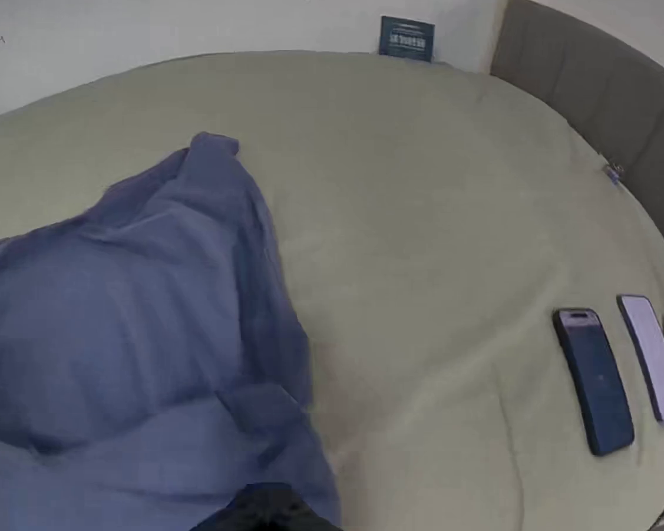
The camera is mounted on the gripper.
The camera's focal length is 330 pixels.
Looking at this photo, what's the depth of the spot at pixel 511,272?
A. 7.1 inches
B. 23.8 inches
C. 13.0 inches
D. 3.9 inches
C
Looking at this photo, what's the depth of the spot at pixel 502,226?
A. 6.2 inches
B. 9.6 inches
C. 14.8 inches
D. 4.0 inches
C
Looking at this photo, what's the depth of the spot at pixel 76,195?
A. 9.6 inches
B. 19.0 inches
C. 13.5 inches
C
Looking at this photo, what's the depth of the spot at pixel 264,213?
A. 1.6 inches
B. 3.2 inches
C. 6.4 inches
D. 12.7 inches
D
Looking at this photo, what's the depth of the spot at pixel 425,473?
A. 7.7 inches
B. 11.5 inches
A
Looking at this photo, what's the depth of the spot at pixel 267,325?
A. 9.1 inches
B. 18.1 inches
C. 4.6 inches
A
